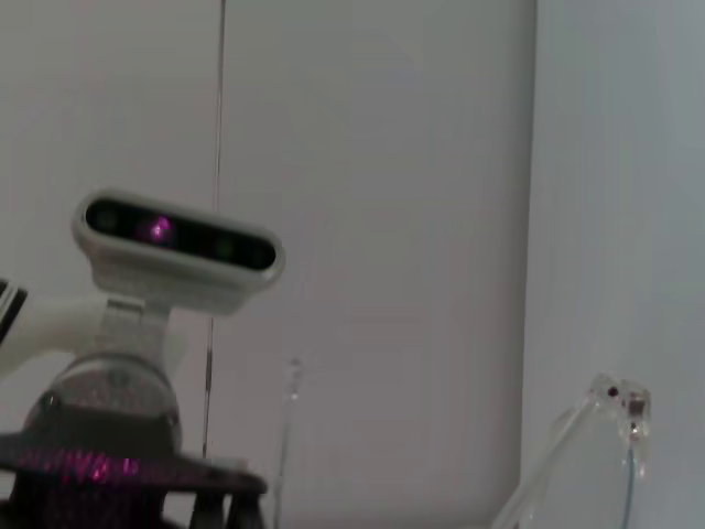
**Question:** If you stretched a string from point (590,169) straight to point (600,268), how long would it be?
**Answer:** Roughly 0.105 meters

**Question:** Tell me the distance from the viewpoint to point (336,169).
**Answer:** Roughly 0.750 meters

**Question:** does the camera sit more than 0.4 meters from point (600,268)
**Answer:** Yes

**Question:** Tell me the distance between the camera and point (517,267).
**Answer:** Roughly 0.808 meters

**Question:** How far from the camera would you say point (590,169) is?
**Answer:** Roughly 0.695 meters

**Question:** Tell me how far it is between point (336,169) and point (184,351).
**Answer:** Roughly 0.259 meters

**Question:** Is point (184,351) less than 0.5 meters away from where the picture was taken?
**Answer:** No

**Question:** What's the distance from my viewpoint to point (275,435)?
**Answer:** Roughly 0.748 meters

